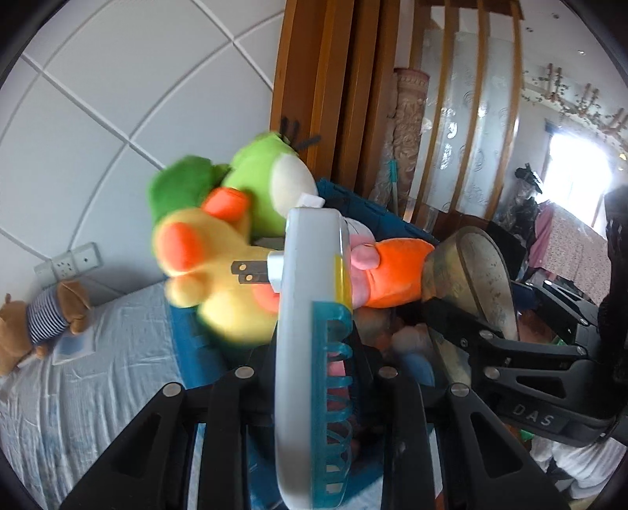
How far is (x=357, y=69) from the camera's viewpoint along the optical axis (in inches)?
23.73

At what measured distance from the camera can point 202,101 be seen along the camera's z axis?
509mm

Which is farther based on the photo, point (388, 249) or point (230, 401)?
point (388, 249)

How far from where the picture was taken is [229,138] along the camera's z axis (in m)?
0.63

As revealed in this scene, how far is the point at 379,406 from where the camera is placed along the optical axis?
2.69 inches

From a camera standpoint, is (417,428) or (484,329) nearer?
(417,428)

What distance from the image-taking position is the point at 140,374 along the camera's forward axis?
384mm

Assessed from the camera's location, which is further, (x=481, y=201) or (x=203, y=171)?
(x=481, y=201)

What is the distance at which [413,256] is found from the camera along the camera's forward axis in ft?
0.89

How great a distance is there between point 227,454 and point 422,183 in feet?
4.68

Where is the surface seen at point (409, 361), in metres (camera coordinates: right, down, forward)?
(0.102, 0.102, 0.228)

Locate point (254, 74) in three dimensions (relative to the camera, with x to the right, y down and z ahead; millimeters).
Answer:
(-181, -583, 552)

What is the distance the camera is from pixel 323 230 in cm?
9.9

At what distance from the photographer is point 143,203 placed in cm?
54.7

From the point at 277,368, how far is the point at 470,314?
0.343 ft

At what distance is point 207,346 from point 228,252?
0.263 ft

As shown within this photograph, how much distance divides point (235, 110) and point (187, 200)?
541mm

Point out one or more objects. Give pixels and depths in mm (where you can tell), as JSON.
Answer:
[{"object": "yellow duck", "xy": [212, 267], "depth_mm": 184}, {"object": "striped shirt", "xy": [42, 314]}, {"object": "wall socket", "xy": [68, 263]}, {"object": "pale blue sheet", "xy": [98, 372]}]
